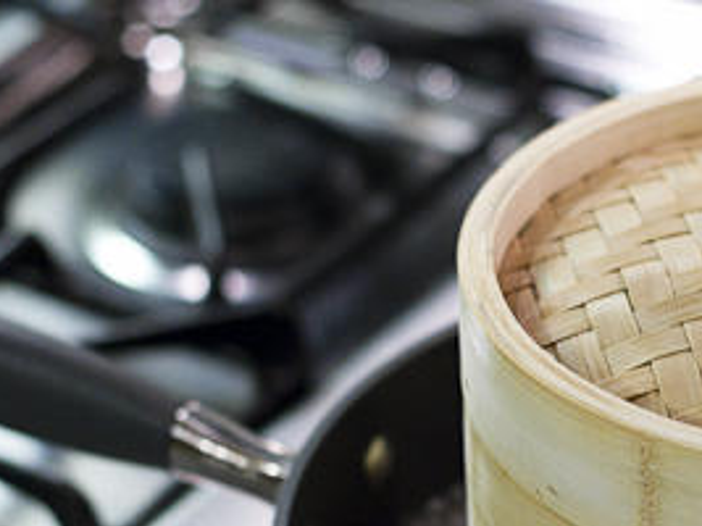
- From end to end, how long is the gas burner at (198,203)?
- The overall length of the gas burner at (198,203) works out to 0.19 meters.
